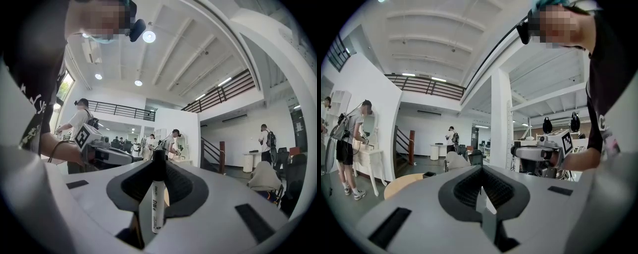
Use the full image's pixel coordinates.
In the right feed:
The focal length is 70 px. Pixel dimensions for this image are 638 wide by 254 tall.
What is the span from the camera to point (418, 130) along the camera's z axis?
10.555ft

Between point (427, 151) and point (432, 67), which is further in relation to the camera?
point (432, 67)

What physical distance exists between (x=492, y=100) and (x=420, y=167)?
10.382 feet

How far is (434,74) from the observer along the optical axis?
473.8cm

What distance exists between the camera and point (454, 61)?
3880 mm

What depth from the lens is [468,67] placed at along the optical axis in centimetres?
361.0

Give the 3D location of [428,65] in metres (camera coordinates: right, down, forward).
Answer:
(-3.781, -4.544, 3.873)

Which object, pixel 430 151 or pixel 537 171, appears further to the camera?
pixel 430 151

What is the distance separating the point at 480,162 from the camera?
2.15 meters

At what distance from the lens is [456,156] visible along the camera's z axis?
1.51 metres

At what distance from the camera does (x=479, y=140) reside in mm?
5616

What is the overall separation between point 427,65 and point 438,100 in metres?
4.19

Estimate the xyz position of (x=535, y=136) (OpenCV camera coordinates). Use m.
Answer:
(3.917, 0.632, 4.585)

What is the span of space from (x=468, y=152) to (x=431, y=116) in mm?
2843

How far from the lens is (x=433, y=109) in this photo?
3561mm

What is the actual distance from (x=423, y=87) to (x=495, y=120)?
3.58 metres

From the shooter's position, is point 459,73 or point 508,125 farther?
point 459,73
